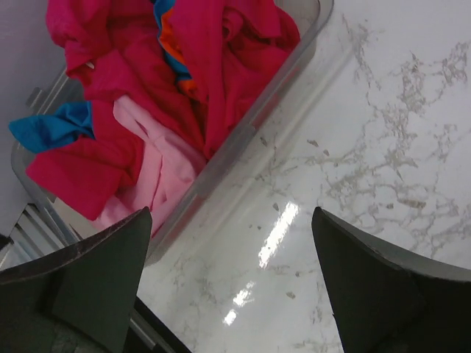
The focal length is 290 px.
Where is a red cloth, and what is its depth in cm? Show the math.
Position in the image: (110, 34)
Edges: (85, 92), (164, 58)
Size in the image = √((164 − 85)² + (92 − 58)²) = 86 px
True size ≈ 10.1 cm
Distance from the camera = focal length × true size ÷ size in the image = 290 × 10.1 ÷ 86 = 34.1 cm
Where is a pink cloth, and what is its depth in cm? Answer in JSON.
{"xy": [172, 165], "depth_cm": 33.3}
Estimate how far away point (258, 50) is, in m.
0.334
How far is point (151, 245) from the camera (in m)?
0.315
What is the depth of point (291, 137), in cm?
36.8
